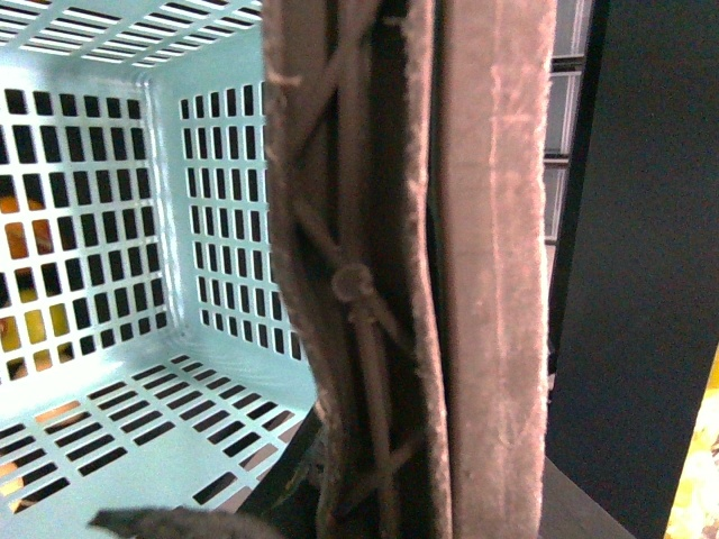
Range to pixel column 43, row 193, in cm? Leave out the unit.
27.3
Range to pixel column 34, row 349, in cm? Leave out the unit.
28.5
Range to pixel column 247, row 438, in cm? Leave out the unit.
27.1
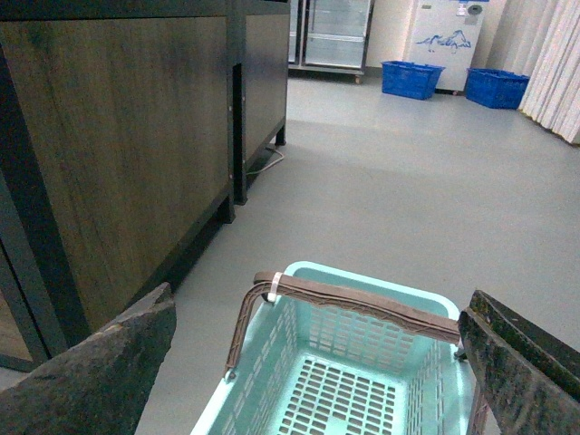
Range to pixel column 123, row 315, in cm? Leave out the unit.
8.3
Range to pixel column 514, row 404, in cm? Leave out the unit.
7.7
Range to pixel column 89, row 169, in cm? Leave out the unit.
45.7
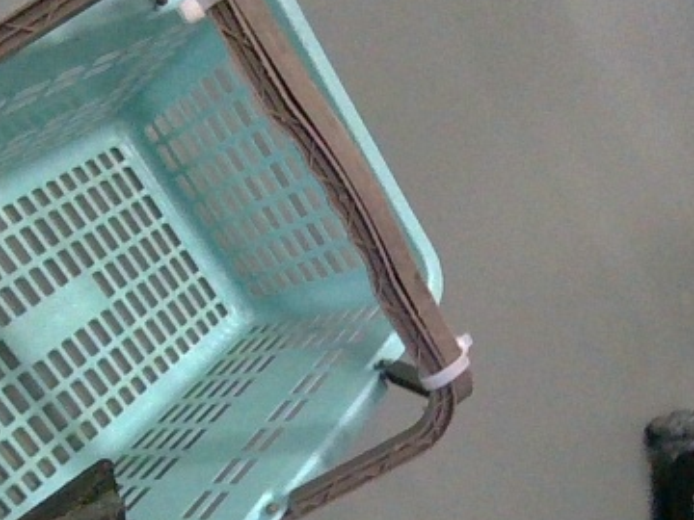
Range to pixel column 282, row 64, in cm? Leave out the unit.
34.2
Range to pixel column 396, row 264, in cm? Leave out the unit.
36.1
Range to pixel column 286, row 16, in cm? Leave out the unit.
52.2
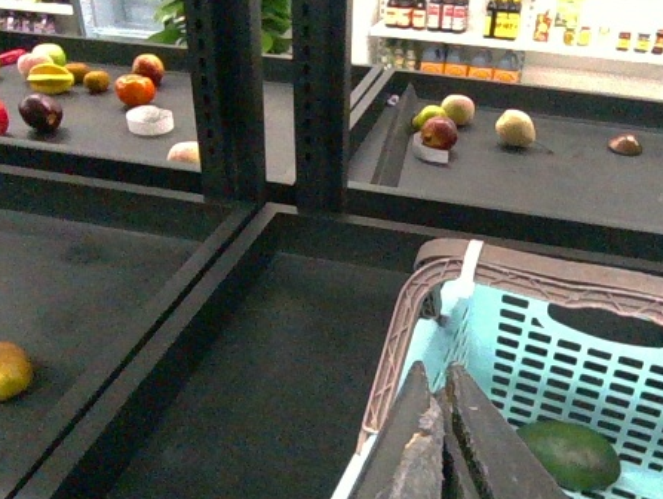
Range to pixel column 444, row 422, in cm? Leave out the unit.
8.9
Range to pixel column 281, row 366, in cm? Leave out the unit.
69.9
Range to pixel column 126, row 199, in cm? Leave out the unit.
94.2
